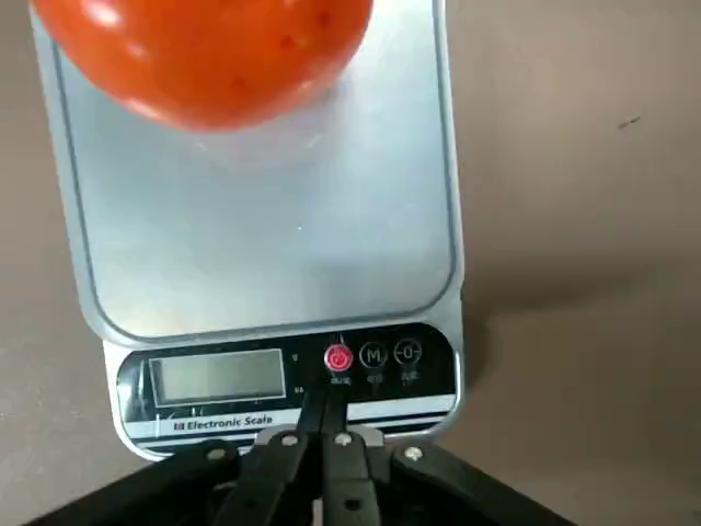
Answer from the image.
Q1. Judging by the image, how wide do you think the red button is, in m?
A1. 0.012

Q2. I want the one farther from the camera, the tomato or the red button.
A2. red button

